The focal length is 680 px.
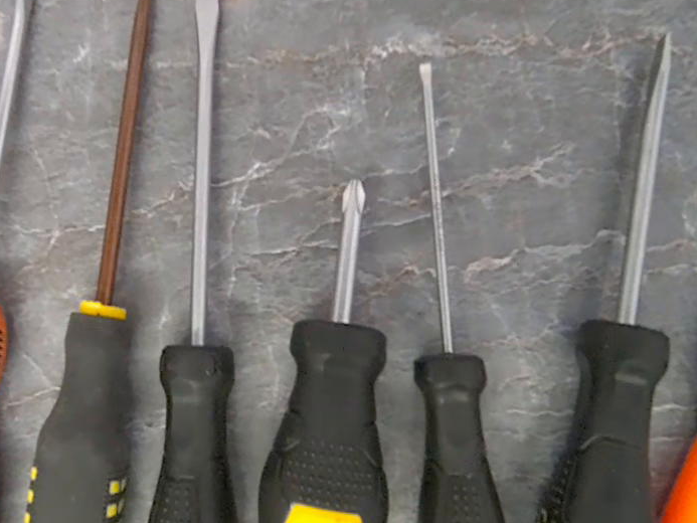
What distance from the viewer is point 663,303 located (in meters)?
0.214

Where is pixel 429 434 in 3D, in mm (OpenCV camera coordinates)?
(19, 43, 191)

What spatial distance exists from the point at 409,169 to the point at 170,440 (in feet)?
0.324

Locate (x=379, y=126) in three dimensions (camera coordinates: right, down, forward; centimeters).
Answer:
(0.7, -3.7, 20.5)

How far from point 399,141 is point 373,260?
0.033 metres

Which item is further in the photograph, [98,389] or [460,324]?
[460,324]

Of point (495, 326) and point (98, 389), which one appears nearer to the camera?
point (98, 389)

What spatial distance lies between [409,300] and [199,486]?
0.077 meters

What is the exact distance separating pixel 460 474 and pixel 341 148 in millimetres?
89

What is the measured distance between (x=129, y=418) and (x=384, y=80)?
0.389 feet

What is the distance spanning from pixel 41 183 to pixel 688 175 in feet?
0.604

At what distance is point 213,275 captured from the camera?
0.644 ft

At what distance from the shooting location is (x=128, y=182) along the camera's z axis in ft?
0.635

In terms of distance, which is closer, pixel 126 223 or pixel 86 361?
pixel 86 361

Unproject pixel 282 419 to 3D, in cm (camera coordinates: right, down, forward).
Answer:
(-1.9, 3.9, 18.1)

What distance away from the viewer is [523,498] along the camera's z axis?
0.207m

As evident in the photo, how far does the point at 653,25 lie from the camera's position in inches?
8.51

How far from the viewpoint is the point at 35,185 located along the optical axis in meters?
0.189

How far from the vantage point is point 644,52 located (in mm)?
215

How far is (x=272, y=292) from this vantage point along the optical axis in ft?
0.651

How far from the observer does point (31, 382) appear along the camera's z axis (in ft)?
0.613
